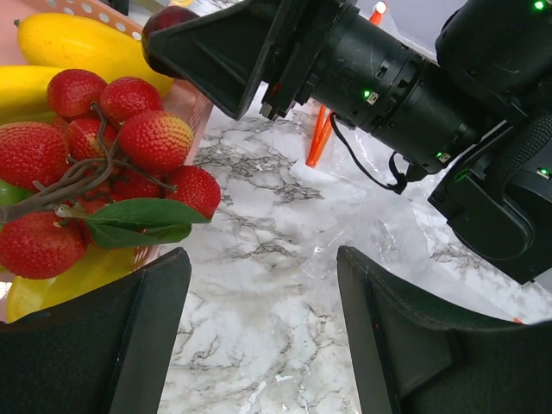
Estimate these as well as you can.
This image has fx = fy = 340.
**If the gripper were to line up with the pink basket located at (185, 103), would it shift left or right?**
Left, as far as I can tell.

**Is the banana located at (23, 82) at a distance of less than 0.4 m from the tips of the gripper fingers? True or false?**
true

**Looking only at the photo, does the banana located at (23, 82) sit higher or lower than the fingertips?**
The banana located at (23, 82) is higher in the photo.

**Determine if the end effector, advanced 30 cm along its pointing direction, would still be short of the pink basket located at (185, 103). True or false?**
false

